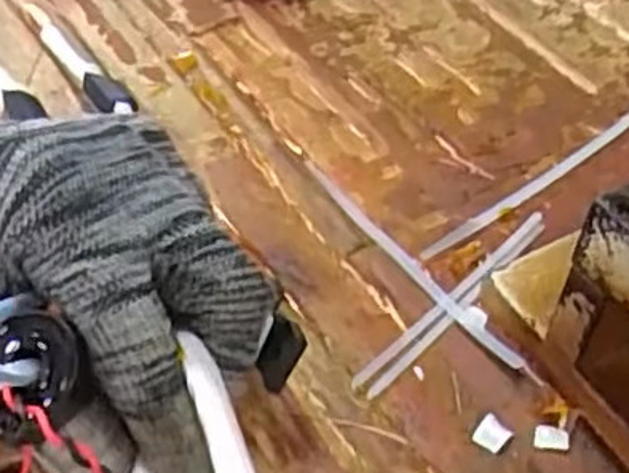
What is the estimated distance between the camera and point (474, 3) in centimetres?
49.2

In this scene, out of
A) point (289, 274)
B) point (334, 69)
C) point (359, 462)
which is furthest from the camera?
point (334, 69)

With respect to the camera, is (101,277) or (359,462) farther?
(359,462)

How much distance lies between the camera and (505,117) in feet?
1.42

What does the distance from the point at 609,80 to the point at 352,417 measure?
22.5cm

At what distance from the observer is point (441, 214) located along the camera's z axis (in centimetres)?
39.3

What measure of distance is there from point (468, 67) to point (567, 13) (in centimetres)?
7.3

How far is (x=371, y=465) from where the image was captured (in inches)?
12.48

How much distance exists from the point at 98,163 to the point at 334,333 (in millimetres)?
162

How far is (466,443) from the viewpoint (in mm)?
324

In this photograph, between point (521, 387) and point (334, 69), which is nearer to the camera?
point (521, 387)

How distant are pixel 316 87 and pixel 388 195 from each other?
3.01 inches

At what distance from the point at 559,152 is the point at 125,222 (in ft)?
0.84

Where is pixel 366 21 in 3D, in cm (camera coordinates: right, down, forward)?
(2.6, -10.8, 47.6)

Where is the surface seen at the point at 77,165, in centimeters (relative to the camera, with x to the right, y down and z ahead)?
(-5.3, -1.6, 20.8)

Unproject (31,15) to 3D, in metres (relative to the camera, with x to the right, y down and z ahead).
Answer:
(-0.143, -0.112, 0.469)

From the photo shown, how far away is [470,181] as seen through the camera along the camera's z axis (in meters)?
0.41

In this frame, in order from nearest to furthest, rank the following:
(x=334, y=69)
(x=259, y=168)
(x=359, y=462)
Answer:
1. (x=359, y=462)
2. (x=259, y=168)
3. (x=334, y=69)

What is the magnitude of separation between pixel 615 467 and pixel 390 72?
0.21 meters

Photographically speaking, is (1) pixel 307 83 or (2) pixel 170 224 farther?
(1) pixel 307 83

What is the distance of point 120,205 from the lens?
0.696ft

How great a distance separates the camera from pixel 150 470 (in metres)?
0.21

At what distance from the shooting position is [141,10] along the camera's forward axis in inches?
18.94
